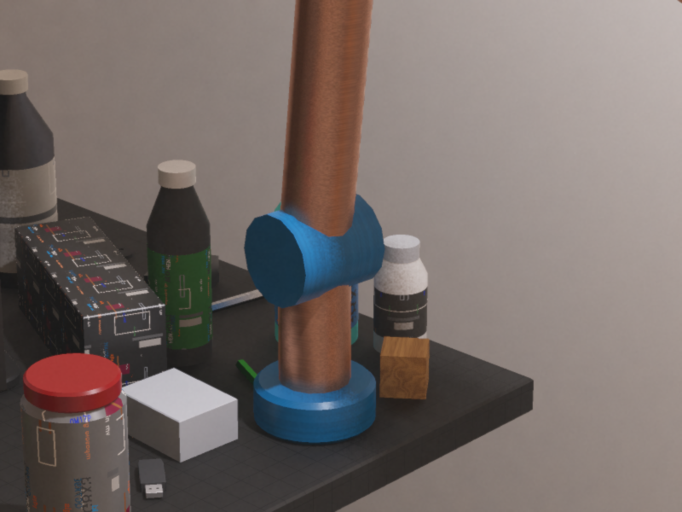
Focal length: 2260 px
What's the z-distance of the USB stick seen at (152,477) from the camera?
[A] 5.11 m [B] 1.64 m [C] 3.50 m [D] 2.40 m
[B] 1.64 m
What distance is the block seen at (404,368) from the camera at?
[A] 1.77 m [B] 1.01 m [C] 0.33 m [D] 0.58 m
[A] 1.77 m
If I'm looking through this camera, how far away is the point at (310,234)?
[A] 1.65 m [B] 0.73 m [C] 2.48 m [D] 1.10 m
[A] 1.65 m
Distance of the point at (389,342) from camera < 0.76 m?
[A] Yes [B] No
[B] No
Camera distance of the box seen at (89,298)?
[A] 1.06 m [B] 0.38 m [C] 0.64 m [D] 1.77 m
[D] 1.77 m
